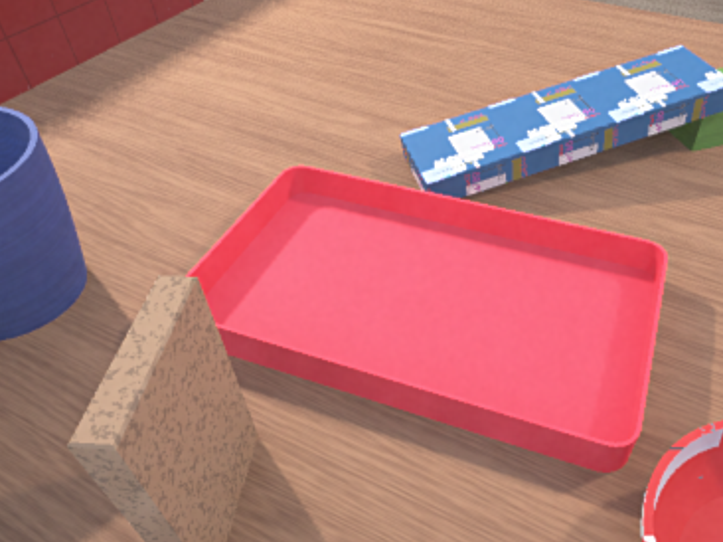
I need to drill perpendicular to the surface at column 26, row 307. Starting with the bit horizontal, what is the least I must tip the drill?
10 degrees.
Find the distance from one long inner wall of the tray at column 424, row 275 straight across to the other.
4.4 in.
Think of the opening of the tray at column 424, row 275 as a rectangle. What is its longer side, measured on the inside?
7.6 in.
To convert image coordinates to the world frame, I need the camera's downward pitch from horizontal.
43 degrees.
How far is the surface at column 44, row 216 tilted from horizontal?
84 degrees.
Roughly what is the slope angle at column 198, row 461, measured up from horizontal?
90 degrees.
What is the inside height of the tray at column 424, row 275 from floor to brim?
0.7 in.
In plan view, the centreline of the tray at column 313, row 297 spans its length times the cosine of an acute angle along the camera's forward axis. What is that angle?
61 degrees.
